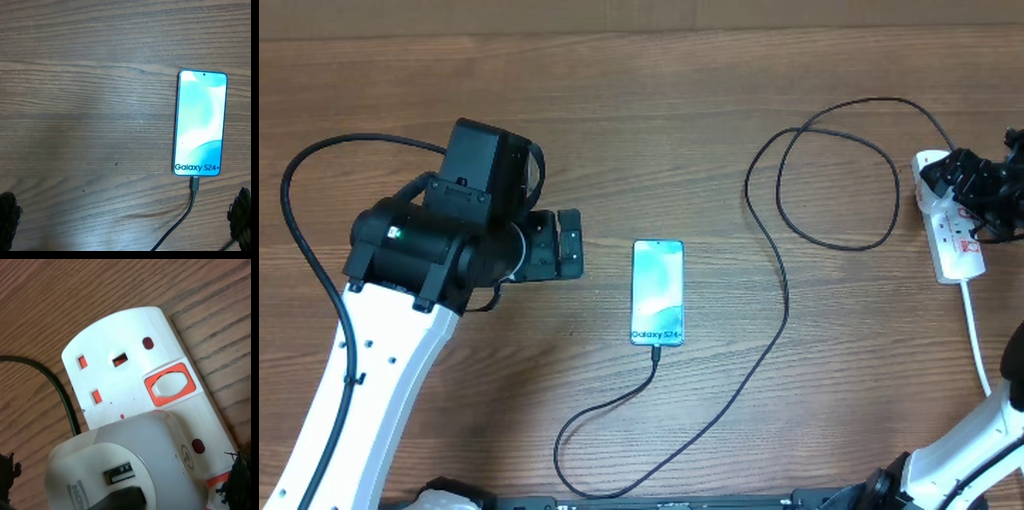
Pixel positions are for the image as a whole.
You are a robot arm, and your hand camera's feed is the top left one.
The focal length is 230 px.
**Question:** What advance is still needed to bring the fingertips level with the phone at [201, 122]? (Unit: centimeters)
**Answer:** It's 23.6 centimeters.

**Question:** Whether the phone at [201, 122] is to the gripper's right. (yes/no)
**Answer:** yes

